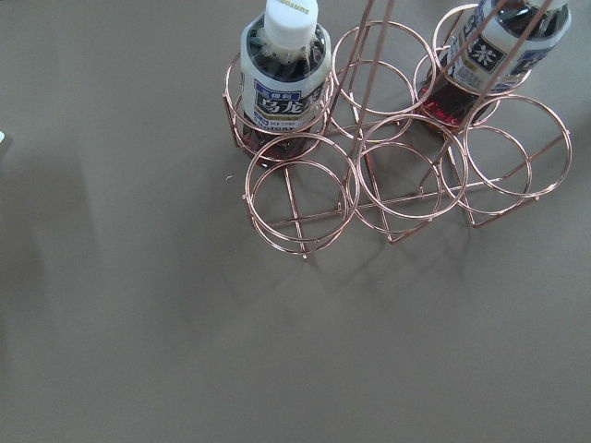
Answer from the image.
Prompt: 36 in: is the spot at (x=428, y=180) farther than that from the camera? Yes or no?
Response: No

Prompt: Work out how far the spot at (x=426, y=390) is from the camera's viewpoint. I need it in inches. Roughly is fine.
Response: 16

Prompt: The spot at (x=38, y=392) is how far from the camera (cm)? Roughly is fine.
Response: 39

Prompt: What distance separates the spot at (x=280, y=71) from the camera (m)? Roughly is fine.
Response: 0.29

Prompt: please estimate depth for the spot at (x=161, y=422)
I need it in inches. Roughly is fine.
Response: 15

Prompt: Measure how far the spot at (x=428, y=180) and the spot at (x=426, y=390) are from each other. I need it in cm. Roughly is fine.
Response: 21

